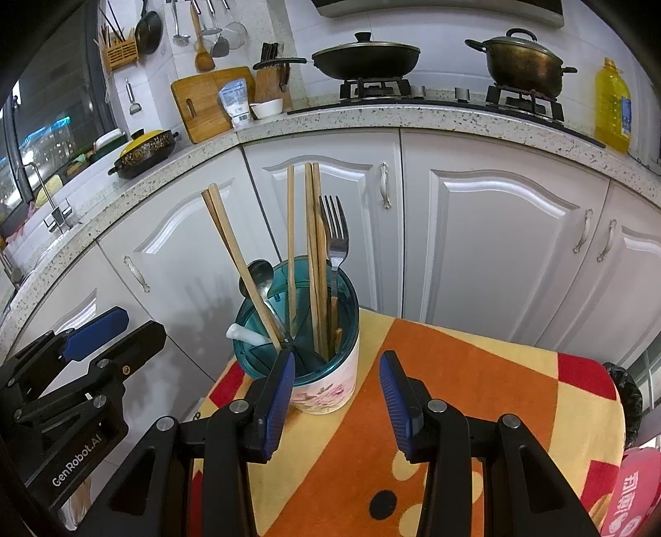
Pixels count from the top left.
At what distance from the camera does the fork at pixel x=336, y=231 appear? Around 0.222 m
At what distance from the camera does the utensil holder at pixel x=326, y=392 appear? Around 0.215 m
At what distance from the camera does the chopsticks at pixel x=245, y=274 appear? Around 0.197 m
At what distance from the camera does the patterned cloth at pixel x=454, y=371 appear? Around 0.281 m
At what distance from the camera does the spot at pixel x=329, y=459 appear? Around 0.237 m
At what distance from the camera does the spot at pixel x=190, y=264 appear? Around 0.589 m
